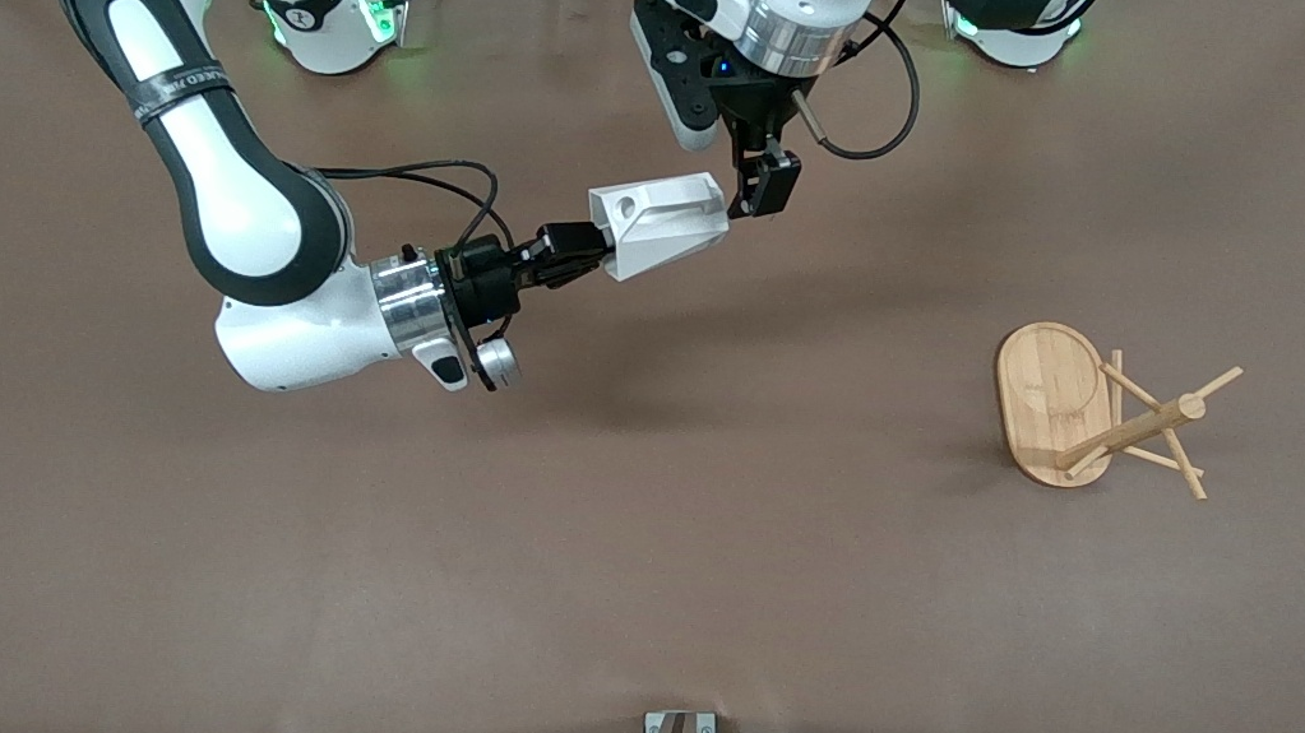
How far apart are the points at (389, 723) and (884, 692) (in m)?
0.582
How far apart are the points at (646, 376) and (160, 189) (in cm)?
78.4
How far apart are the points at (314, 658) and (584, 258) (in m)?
0.638
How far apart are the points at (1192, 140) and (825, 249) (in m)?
0.578
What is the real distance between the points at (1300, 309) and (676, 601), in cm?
93.6
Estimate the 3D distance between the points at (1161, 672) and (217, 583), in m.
1.148
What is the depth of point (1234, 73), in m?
1.277
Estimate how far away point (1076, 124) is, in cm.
124.9
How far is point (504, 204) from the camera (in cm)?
121.8
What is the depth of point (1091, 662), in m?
0.988
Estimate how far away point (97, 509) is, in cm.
107.3
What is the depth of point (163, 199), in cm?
123.2
